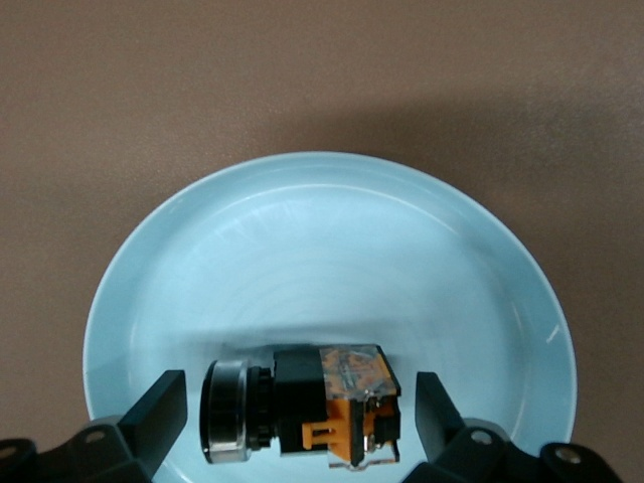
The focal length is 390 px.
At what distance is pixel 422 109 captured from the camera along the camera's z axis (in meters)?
0.14

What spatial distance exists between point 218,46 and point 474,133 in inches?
3.86

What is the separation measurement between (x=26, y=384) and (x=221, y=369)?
11.0 cm

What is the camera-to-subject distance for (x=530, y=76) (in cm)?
13.5

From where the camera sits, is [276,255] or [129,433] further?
[276,255]

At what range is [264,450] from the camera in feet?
0.56

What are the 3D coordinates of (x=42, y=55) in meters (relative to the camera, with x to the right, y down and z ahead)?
(-0.107, -0.072, 0.147)

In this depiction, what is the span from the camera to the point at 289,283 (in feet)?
0.50

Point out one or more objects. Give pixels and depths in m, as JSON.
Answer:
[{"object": "orange switch", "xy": [301, 412], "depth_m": 0.128}, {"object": "blue plate", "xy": [301, 230], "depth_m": 0.145}]

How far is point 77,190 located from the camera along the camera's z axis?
15.7cm

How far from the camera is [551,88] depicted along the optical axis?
13.5cm

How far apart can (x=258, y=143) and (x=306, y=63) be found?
3.3cm

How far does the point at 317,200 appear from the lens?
141 millimetres

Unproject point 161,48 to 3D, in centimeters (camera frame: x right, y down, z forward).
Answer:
(-6.0, -7.3, 14.3)

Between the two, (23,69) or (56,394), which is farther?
(56,394)

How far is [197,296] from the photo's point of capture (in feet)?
0.51

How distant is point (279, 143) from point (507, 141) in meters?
0.08

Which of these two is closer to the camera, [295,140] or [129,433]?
[129,433]
